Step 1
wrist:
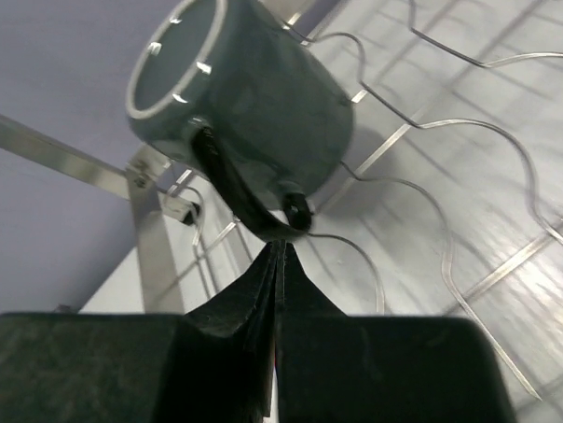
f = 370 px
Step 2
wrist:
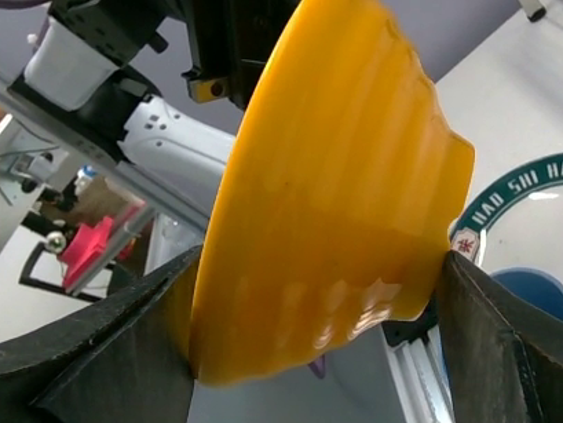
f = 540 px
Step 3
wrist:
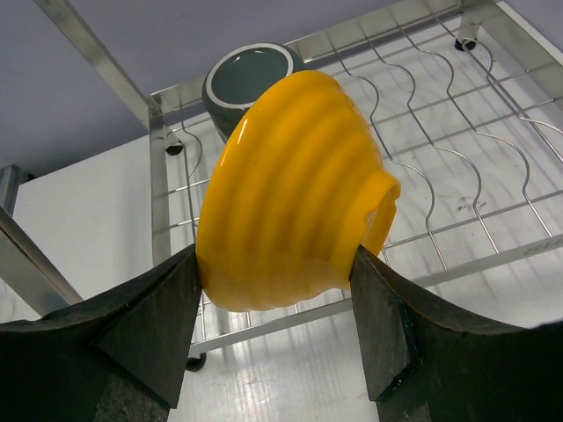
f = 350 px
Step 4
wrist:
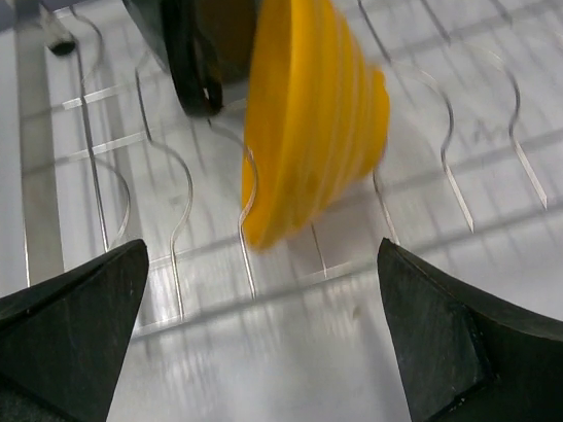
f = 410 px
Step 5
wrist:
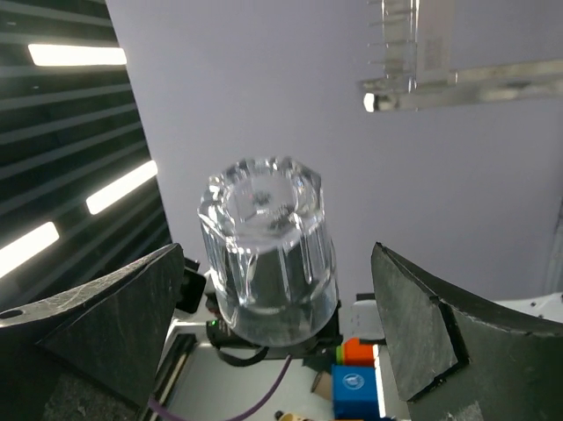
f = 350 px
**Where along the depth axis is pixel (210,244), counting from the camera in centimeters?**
17.5

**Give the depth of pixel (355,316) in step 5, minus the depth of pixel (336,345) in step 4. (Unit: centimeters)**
32.0

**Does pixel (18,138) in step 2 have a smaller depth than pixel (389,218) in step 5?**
no

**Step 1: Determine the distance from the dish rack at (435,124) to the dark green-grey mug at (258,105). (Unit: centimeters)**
12.5

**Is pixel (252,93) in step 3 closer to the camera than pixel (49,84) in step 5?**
yes

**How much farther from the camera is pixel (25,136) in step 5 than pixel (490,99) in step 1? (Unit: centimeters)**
160.3

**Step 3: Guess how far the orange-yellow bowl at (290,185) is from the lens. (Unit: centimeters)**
12.5

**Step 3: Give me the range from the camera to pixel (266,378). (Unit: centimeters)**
28.9

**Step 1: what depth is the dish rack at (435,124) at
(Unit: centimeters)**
22.5

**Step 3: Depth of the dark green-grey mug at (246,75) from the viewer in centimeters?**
27.4

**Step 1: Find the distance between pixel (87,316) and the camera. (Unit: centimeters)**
3.6

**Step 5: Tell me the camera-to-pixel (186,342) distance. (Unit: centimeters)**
338.1

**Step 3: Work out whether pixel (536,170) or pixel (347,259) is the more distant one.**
pixel (536,170)

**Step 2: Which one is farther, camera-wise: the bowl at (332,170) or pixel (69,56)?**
pixel (69,56)

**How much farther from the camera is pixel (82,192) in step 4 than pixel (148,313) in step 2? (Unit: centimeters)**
18.8

